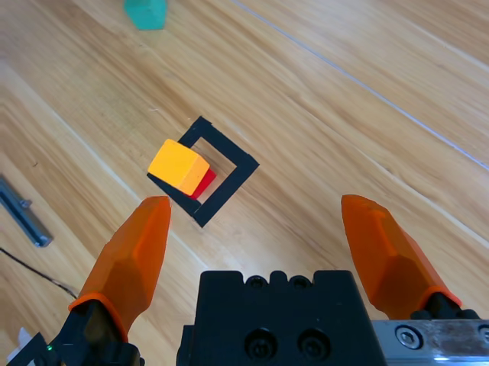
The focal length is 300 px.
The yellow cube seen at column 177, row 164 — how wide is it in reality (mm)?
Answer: about 51 millimetres
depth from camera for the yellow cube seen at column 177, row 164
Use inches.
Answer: about 11.3 inches
